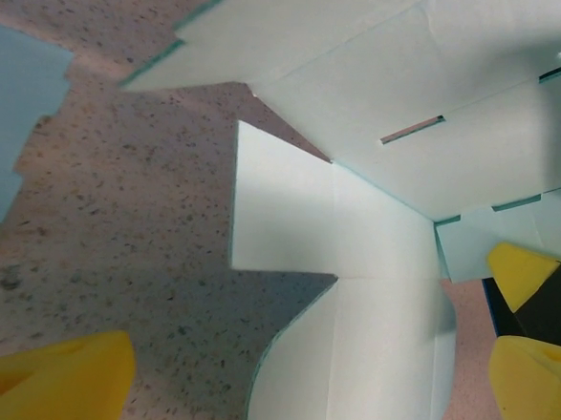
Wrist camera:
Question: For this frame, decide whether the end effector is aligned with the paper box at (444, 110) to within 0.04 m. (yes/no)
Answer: no

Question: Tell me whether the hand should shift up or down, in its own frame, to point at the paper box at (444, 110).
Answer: up

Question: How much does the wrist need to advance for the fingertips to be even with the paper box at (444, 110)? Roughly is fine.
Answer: approx. 0.04 m

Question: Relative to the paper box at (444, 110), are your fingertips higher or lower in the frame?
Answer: lower

